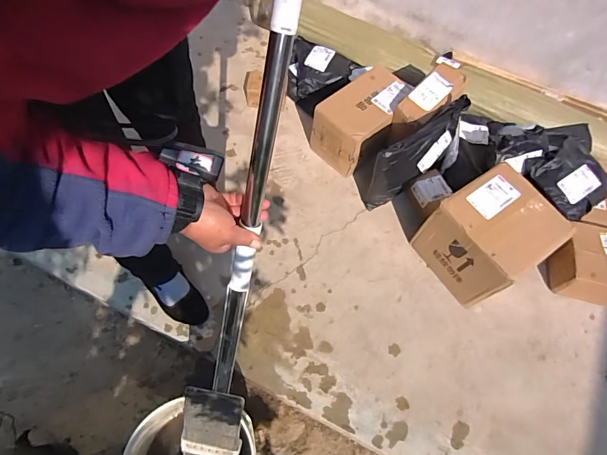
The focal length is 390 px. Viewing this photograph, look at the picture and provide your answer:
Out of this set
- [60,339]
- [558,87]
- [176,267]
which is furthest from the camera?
[558,87]

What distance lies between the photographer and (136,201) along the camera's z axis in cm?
37.8

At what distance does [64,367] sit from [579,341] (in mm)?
1391

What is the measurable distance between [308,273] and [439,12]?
0.970 m

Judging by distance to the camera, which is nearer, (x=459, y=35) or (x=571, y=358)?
(x=571, y=358)

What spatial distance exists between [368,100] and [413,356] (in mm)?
718

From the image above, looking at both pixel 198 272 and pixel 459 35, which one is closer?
pixel 198 272

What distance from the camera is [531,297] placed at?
1098mm

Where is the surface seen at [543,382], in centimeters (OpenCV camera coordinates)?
(61.7, 39.9, 100.3)

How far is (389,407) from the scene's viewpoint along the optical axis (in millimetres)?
946

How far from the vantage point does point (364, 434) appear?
3.008 ft

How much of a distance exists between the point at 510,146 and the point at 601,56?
0.419 meters

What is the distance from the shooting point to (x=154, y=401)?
1018 millimetres

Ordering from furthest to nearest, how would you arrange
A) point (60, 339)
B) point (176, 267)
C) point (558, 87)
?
point (558, 87) → point (60, 339) → point (176, 267)

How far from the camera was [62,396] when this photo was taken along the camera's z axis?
100.3cm

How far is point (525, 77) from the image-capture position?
133.1 centimetres

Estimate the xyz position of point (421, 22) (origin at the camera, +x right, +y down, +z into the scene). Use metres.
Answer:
(0.406, -0.707, 1.342)

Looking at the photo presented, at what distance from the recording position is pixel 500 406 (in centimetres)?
96.7

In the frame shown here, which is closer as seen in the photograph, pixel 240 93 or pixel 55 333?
pixel 55 333

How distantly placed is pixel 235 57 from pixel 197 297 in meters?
0.894

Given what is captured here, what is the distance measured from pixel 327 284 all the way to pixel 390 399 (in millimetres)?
324

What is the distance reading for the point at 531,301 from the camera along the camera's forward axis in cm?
109.4

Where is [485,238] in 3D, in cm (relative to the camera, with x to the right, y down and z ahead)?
(42.0, 2.5, 89.9)
